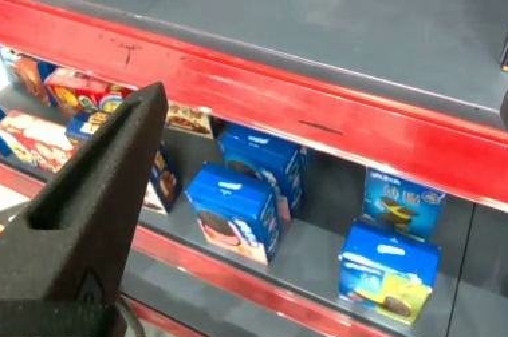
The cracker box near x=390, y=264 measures 9.9 centimetres across.
